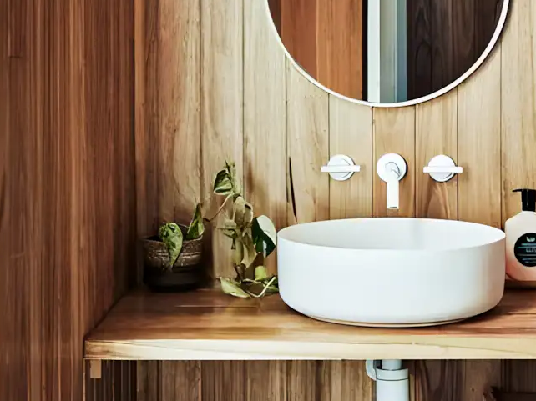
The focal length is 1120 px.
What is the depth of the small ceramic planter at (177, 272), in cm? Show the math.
Edge pixels: (143, 264), (204, 265)
Real size ≈ 12.3 cm
Size in pixels = √((204 - 143)² + (265 - 264)²) = 61 px
Depth = focal length · real size / size in pixels = 1120 · 12.3 / 61 = 225.8 cm
